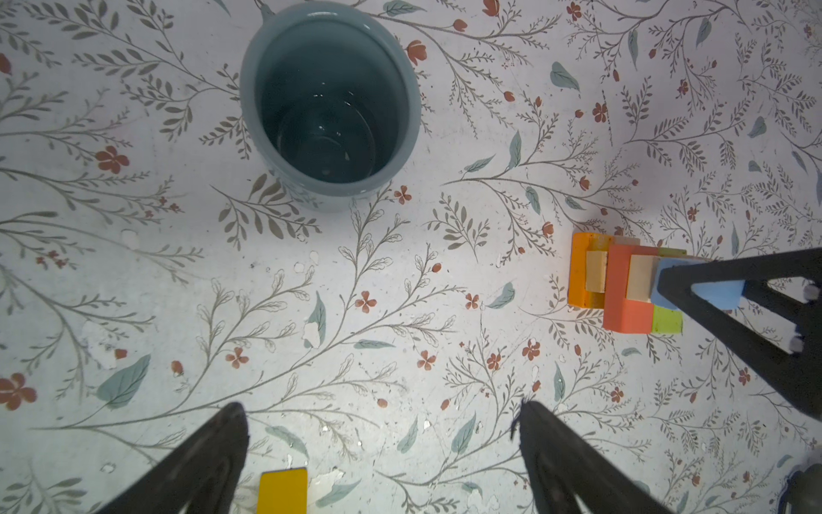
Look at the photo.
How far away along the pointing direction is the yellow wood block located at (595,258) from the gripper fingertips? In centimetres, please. Around 13.8 cm forward.
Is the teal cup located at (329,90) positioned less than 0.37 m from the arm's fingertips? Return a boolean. true
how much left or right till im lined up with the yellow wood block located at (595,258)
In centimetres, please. Just about 16.6 cm right.
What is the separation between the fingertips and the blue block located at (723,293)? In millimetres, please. 196 mm from the fingertips.
